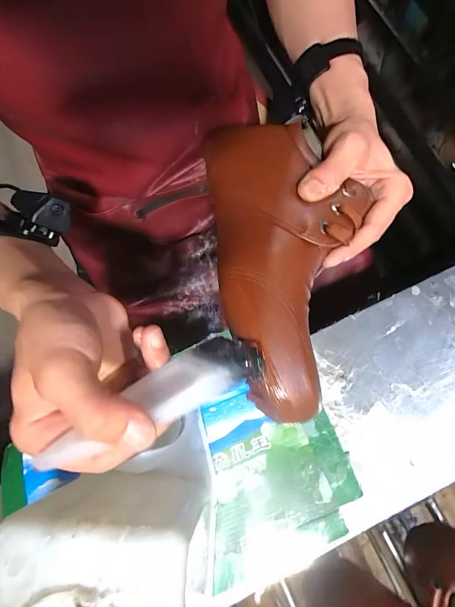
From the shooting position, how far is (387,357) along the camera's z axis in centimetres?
39.2

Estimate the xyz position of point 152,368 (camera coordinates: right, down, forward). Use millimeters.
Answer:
(-50, 43, 213)

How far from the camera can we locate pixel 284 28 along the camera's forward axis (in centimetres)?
36.5

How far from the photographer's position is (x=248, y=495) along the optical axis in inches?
13.81

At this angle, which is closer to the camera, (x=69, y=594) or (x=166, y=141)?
(x=69, y=594)

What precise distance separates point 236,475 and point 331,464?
0.106 meters

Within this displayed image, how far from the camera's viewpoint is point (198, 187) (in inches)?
18.28

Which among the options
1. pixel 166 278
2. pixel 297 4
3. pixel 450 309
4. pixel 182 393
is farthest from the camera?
pixel 166 278

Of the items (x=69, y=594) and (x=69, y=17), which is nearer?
(x=69, y=594)

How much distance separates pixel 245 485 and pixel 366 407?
166mm

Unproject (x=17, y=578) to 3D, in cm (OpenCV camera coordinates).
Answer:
(-13.1, 17.1, 19.9)

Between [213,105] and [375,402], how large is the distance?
1.224 feet

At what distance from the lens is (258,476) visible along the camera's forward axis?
35.6 cm

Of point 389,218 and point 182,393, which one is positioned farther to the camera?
point 389,218

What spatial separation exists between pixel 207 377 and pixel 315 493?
0.813ft

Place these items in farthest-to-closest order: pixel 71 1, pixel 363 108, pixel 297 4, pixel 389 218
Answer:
pixel 297 4 > pixel 363 108 > pixel 389 218 > pixel 71 1

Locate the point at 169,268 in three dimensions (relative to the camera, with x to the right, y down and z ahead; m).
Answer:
(-0.091, -0.054, 0.498)

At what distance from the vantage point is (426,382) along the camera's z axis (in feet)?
1.257

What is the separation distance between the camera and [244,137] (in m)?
0.285

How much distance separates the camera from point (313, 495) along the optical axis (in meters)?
0.347

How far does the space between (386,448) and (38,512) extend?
34.5cm

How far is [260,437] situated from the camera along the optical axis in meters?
0.367

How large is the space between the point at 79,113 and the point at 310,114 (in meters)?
0.245
